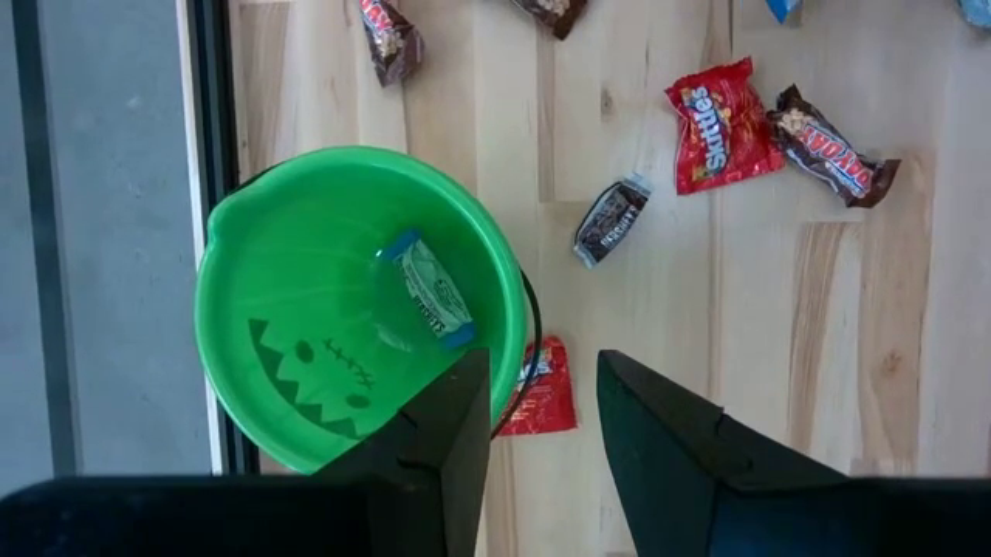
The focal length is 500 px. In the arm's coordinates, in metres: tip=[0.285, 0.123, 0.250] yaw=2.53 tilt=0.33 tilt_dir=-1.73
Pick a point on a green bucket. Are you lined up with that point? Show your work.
Green bucket: pixel (273, 246)
Going straight down, the gripper lands at: (568, 290)
Error right in the image ≈ -0.161 m
Error up in the image ≈ 0.031 m
Image right, in the arm's axes = (cos(yaw), sin(yaw)) = (cos(2.53), sin(2.53)) = (-0.819, 0.574)
Image up, in the arm's axes = (-sin(yaw), cos(yaw)) = (-0.574, -0.819)
Move = error right * image right + error up * image up = -0.161 * (-0.819, 0.574) + 0.031 * (-0.574, -0.819) = (0.114, -0.118) m
Goal = tip + move = (0.285, 0.123) + (0.114, -0.118) = (0.399, 0.005) m
Distance to move = sqrt(0.114^2 + (-0.118)^2) = 0.164 m
Lined up (within 0.02 m)? 0.164 >= 0.02, so no
